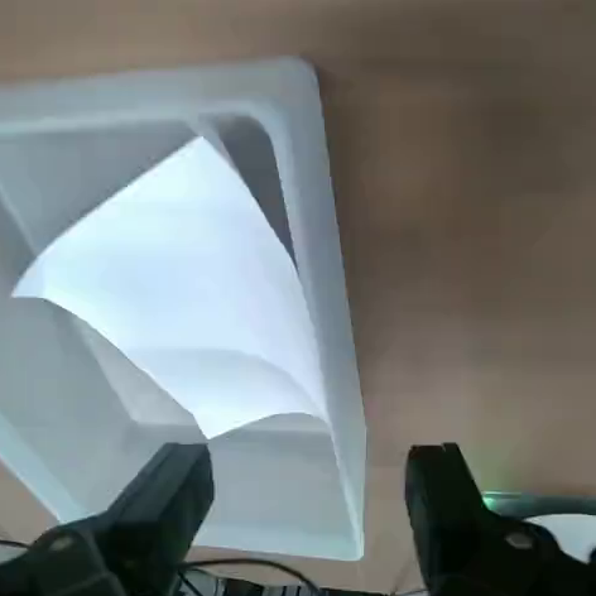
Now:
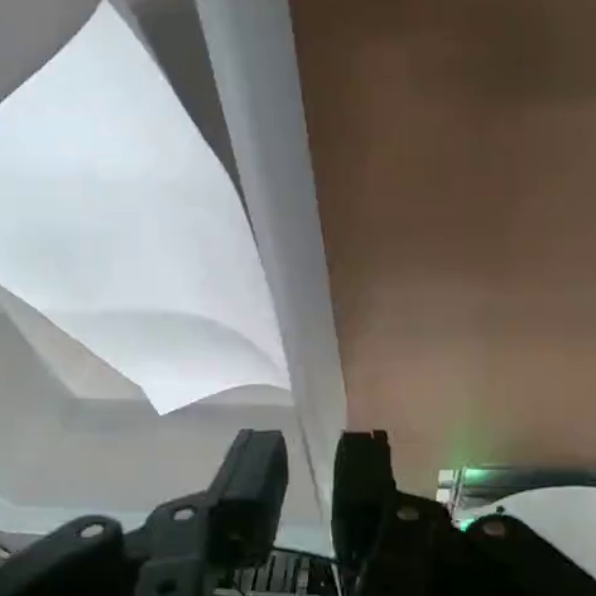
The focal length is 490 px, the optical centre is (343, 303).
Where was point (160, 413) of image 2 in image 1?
[208, 437]
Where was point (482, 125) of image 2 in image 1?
[466, 213]
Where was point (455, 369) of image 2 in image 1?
[457, 402]
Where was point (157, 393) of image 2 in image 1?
[205, 419]
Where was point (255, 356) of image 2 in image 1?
[290, 389]
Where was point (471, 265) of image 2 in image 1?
[465, 316]
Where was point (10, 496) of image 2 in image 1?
[85, 503]
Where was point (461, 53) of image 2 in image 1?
[446, 165]
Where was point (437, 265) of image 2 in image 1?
[438, 316]
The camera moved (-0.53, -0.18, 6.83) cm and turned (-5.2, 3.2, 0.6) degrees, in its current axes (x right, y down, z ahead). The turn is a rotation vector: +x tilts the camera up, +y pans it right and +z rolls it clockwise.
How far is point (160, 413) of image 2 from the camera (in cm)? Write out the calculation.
Match in image 1: (208, 437)
Lens distortion: small
Corrected for the turn = (208, 437) rotated by (5.2, -3.2, -0.6) degrees = (182, 394)
Disparity in x = 182 - 160 = 22 px
Pixels from centre = 182 - 343 = -161 px
Depth = (focal length * move right - pixels from centre * move ahead) / disparity = (490 * (-0.53) - (-161) * 6.83) / 22 = (-259.7 - (-1099.63)) / 22 = 839.93 / 22 = 38.2 cm
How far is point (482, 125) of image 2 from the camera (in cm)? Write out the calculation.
Match in image 1: (466, 213)
Lens distortion: small
Corrected for the turn = (466, 213) rotated by (5.2, -3.2, -0.6) degrees = (438, 166)
Disparity in x = 438 - 482 = -44 px
Pixels from centre = 438 - 343 = 95 px
Depth = (focal length * move right - pixels from centre * move ahead) / disparity = (490 * (-0.53) - 95 * 6.83) / (-44) = (-259.7 - 648.85) / (-44) = -908.55 / (-44) = 20.6 cm
